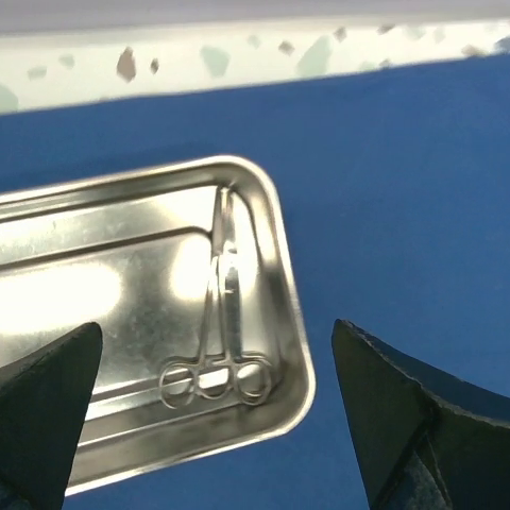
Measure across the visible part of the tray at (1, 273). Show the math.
Physical size ≈ 15.7 cm
Opposite edges: (68, 184), (119, 479)
Size in the image = sqrt((119 - 68)^2 + (479 - 184)^2) = 299 px
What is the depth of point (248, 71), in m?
0.282
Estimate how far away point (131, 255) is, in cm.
26.1
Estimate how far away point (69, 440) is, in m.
0.118
